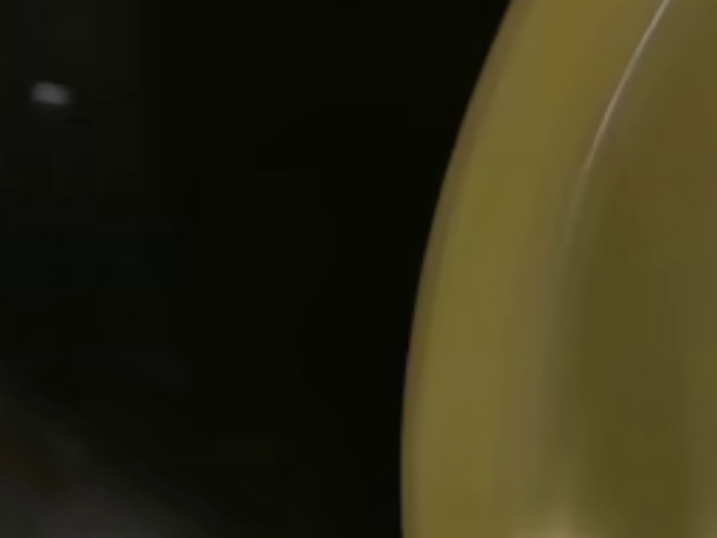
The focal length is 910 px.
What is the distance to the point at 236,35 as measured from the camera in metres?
0.09

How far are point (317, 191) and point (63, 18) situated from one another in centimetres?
2.8

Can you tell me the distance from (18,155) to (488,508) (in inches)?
2.28

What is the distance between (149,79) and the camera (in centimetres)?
9.4

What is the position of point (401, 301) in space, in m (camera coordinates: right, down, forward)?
(0.005, 0.003, 0.094)

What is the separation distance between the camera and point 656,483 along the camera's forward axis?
0.297ft

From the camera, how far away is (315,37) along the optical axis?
90mm

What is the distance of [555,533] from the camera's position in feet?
0.30

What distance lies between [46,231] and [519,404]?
50mm

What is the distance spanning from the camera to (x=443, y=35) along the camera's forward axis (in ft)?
0.29

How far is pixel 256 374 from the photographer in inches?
3.89

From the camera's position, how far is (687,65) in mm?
83

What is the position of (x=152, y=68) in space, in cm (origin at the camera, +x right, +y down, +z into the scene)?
(-1.9, -1.9, 9.3)

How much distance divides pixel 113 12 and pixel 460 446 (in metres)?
0.05

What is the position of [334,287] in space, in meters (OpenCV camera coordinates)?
(-0.002, 0.002, 0.095)

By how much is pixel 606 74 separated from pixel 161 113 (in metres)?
0.04

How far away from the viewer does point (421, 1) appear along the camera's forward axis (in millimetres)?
88
